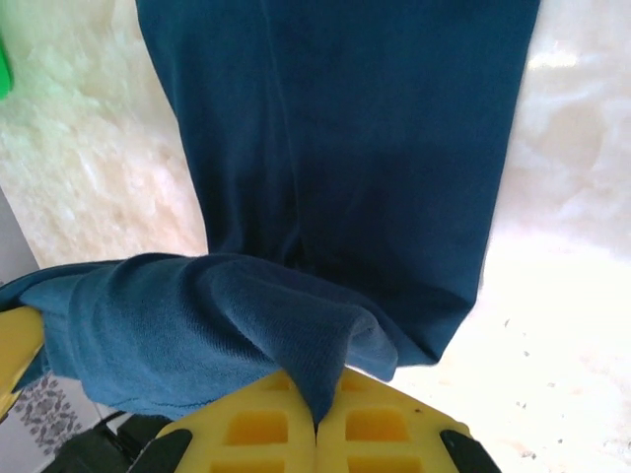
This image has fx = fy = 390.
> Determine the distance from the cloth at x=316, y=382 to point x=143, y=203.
About 301 mm
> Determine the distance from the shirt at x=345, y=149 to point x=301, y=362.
About 135 mm
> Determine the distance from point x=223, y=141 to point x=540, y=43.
About 170 mm
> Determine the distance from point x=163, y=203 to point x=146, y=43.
About 124 mm
